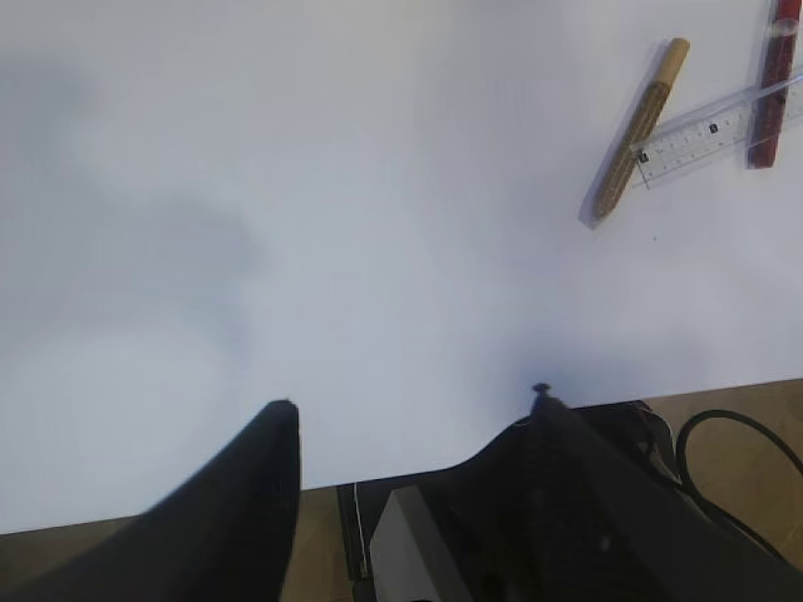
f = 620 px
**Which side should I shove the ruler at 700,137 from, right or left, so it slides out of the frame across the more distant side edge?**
right

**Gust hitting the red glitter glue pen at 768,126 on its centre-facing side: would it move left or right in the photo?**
right

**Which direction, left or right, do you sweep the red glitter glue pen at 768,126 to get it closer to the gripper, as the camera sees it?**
left

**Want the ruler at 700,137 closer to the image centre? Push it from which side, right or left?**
right

